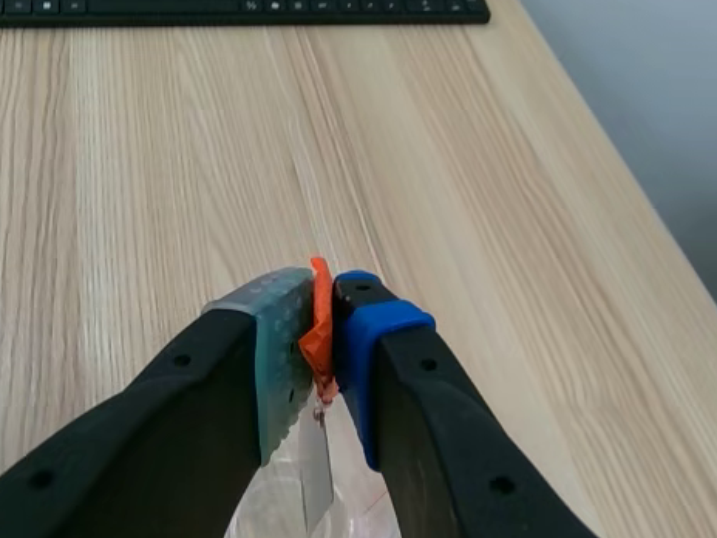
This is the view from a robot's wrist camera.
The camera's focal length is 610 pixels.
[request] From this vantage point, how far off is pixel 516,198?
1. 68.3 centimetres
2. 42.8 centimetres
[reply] 2
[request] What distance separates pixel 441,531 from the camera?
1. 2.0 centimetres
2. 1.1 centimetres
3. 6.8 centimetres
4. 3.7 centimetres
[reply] 3
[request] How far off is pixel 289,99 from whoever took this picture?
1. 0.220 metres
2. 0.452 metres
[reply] 2
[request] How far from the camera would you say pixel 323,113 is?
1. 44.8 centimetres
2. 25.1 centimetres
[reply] 1
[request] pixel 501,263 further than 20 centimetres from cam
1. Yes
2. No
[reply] 1
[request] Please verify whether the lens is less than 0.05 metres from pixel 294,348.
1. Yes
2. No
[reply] 2
